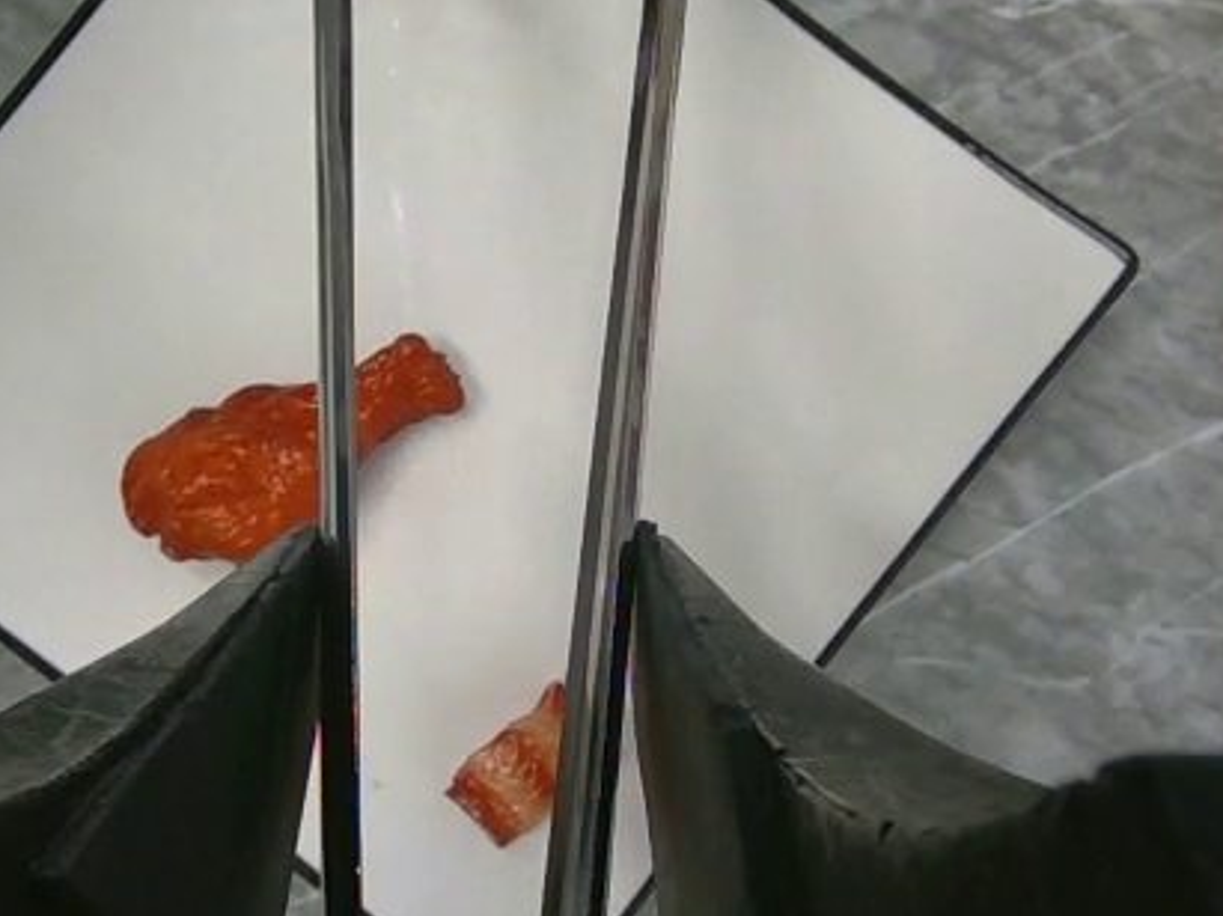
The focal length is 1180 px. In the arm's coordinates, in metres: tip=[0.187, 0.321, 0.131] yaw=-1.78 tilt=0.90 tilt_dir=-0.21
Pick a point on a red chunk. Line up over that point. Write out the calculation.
Red chunk: pixel (290, 456)
Where the gripper would land: (497, 510)
Offset right in the picture ~ -0.041 m
Offset up in the picture ~ 0.012 m
Picture right, in the arm's axes = (cos(yaw), sin(yaw)) = (cos(-1.78), sin(-1.78)) = (-0.208, -0.978)
Picture up, in the arm's axes = (-sin(yaw), cos(yaw)) = (0.978, -0.208)
Move = offset right * picture right + offset up * picture up = -0.041 * (-0.208, -0.978) + 0.012 * (0.978, -0.208) = (0.020, 0.038) m
Target = tip + move = (0.187, 0.321) + (0.020, 0.038) = (0.207, 0.359) m
Distance to move = sqrt(0.020**2 + 0.038**2) = 0.043 m
Lined up to begin with (within 0.02 m)? 0.043 >= 0.02, so no
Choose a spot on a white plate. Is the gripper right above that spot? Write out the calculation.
White plate: pixel (852, 245)
Where the gripper would land: (497, 510)
Offset right in the picture ~ 0.078 m
Offset up in the picture ~ 0.057 m
Picture right, in the arm's axes = (cos(yaw), sin(yaw)) = (cos(-1.78), sin(-1.78)) = (-0.208, -0.978)
Picture up, in the arm's axes = (-sin(yaw), cos(yaw)) = (0.978, -0.208)
Move = offset right * picture right + offset up * picture up = 0.078 * (-0.208, -0.978) + 0.057 * (0.978, -0.208) = (0.040, -0.088) m
Target = tip + move = (0.187, 0.321) + (0.040, -0.088) = (0.227, 0.233) m
Distance to move = sqrt(0.040**2 + (-0.088)**2) = 0.097 m
Lined up (within 0.02 m)? 0.097 >= 0.02, so no
